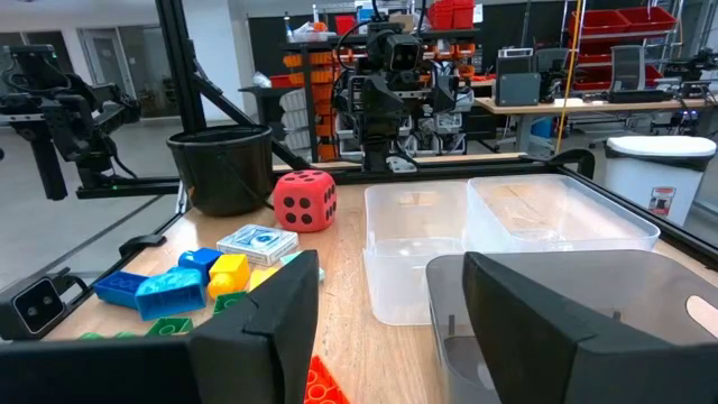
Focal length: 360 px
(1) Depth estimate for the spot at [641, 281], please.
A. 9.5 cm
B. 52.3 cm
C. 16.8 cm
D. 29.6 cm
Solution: D
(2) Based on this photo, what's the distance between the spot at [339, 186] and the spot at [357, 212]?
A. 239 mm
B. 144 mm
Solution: B
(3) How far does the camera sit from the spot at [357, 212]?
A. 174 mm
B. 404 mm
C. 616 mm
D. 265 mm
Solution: C
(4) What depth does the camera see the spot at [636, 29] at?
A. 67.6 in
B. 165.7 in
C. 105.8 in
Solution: B
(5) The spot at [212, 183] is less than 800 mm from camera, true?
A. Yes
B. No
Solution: A
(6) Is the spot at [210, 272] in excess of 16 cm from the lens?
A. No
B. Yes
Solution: B
